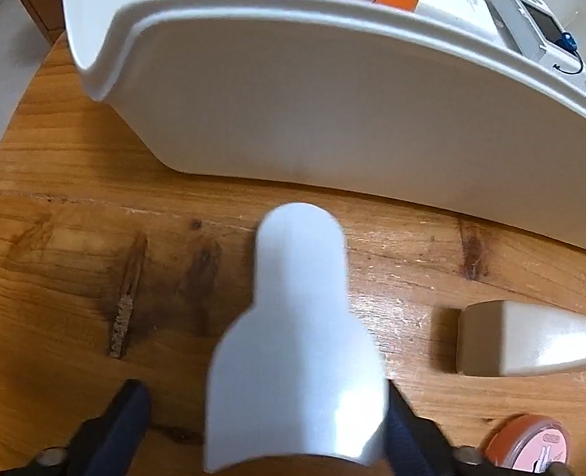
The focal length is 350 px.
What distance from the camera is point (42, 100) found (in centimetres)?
14.2

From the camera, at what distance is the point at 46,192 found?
126mm

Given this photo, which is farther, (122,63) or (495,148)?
(495,148)

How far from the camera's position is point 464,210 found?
0.431 ft

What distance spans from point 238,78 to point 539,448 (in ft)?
0.539

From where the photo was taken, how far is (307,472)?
104mm

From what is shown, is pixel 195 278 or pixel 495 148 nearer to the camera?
pixel 495 148

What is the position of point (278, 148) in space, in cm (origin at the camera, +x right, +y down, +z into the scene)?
(-0.4, -2.7, 10.5)

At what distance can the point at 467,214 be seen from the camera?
5.55 inches

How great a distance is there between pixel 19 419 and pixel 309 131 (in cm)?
15.3

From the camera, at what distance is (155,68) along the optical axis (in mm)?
67

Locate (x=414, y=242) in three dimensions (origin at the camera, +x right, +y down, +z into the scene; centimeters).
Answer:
(4.8, 0.1, 13.4)

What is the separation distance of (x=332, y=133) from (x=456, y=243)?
0.077 metres

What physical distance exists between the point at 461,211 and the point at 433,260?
2.4 centimetres

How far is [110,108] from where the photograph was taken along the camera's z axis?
14.1 cm

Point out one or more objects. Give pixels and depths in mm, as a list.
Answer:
- white organizer bin (370,99): 76 mm
- beige box (529,339): 91 mm

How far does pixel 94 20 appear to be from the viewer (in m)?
0.074

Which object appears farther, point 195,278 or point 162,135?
point 195,278
